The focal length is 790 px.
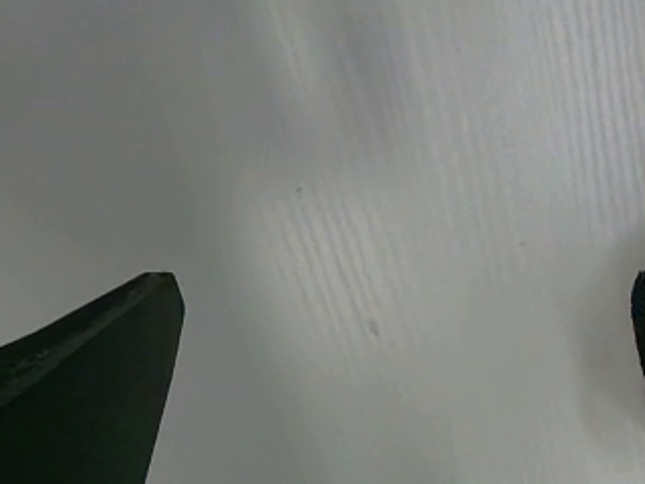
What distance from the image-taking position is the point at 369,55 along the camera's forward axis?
0.856 ft

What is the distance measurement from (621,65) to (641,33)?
0.014 meters

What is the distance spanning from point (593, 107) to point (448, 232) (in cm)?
7.0

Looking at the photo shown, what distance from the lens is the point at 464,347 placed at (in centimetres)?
29.7

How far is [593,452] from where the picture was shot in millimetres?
318

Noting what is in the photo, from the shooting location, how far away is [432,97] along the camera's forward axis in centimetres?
26.8

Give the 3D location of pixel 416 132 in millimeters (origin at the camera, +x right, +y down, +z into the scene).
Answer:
(33, -38, 270)

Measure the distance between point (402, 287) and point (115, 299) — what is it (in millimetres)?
167

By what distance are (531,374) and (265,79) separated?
15.1 centimetres

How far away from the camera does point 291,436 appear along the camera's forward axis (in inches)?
11.69

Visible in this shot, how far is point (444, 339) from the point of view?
0.966 ft

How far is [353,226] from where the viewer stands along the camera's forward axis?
0.277 m

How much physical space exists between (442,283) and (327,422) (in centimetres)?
6.7

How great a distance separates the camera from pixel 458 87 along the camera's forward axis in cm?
26.8

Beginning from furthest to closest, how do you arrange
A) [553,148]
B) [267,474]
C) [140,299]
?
[267,474] → [553,148] → [140,299]

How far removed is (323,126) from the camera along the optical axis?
0.872ft

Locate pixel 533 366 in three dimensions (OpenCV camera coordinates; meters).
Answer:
(0.082, 0.048, 0.303)

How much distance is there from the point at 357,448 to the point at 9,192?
153 mm

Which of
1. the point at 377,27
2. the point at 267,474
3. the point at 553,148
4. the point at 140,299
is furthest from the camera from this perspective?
the point at 267,474

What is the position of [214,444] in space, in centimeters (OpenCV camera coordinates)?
(-3.8, 7.3, 29.4)

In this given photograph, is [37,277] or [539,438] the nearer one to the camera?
[37,277]

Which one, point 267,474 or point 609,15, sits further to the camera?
point 267,474
